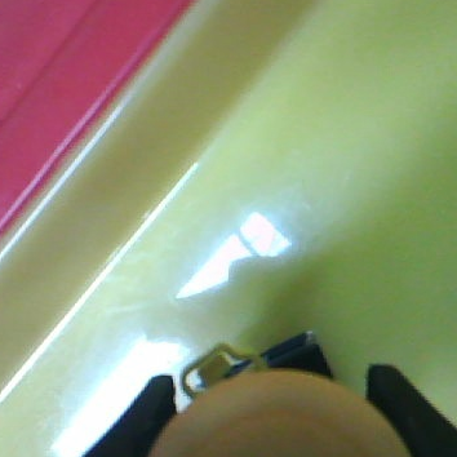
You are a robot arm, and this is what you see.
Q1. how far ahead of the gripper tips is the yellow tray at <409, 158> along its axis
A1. The yellow tray at <409, 158> is 4.9 cm ahead.

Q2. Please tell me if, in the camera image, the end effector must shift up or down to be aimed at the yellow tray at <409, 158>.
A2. Camera frame says up.

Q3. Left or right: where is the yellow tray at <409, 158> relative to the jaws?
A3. Right for the yellow tray at <409, 158>.

